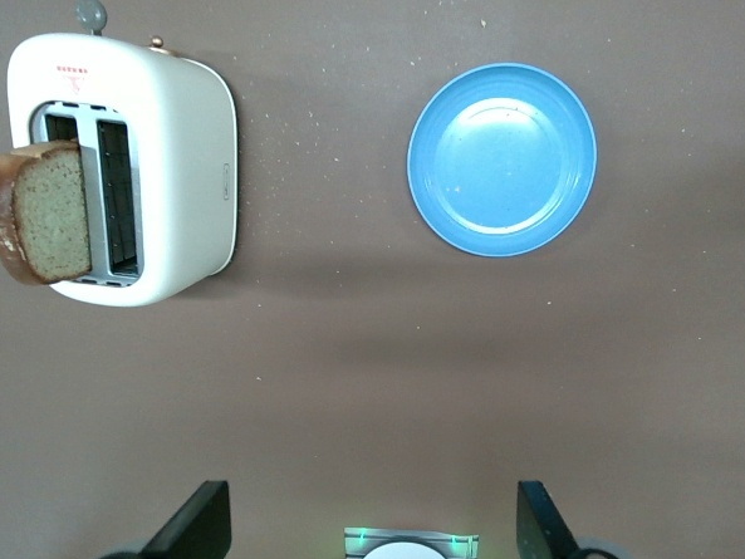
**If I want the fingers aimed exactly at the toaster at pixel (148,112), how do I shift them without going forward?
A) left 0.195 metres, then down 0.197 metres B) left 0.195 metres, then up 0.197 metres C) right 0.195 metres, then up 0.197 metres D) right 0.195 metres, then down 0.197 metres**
B

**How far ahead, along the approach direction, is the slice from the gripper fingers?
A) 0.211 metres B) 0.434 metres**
A

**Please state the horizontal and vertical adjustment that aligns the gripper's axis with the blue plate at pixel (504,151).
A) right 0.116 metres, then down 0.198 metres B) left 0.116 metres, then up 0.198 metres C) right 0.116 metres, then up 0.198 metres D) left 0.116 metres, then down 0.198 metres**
C

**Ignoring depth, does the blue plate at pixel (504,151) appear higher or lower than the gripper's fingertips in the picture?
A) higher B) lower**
A

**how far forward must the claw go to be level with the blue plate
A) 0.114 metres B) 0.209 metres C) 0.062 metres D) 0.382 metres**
D

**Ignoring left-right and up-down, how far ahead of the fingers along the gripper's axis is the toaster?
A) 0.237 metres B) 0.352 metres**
A

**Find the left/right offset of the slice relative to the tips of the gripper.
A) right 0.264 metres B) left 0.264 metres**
B

